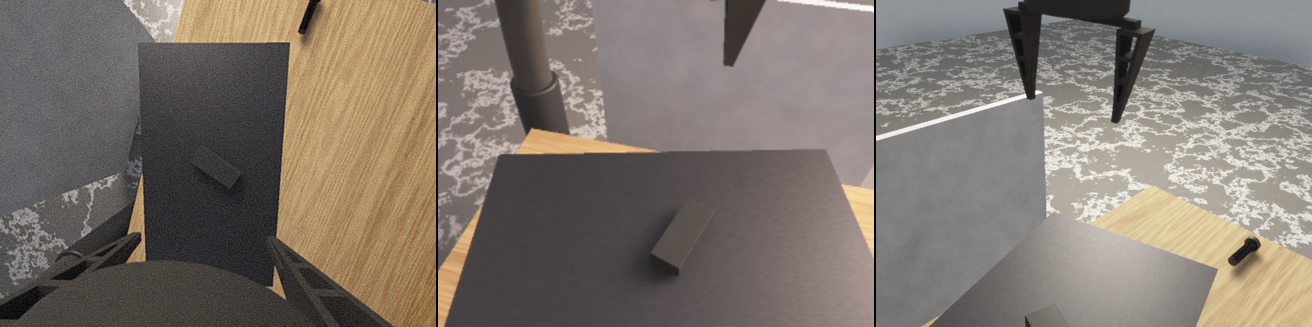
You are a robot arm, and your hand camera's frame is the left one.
<question>The bolt near (307, 16) is how far from the camera? [inches]</question>
<answer>From where the picture was taken, the bolt near (307, 16) is about 14.8 inches away.</answer>
<question>Is the spot at pixel (230, 270) nearer to the camera than the spot at pixel (107, 144), or the other way round?</question>
<answer>Of the spot at pixel (107, 144) and the spot at pixel (230, 270), the lower depth value goes to the spot at pixel (230, 270).</answer>
<question>Can you measure the box near (215, 166) to the bolt near (307, 16)? [inches]</question>
<answer>The straight-line distance between the box near (215, 166) and the bolt near (307, 16) is 12.9 inches.</answer>
<question>how far away is the box near (215, 166) from the camera in this shot
[inches]</question>
<answer>The box near (215, 166) lies at roughly 16.8 inches from the camera.</answer>
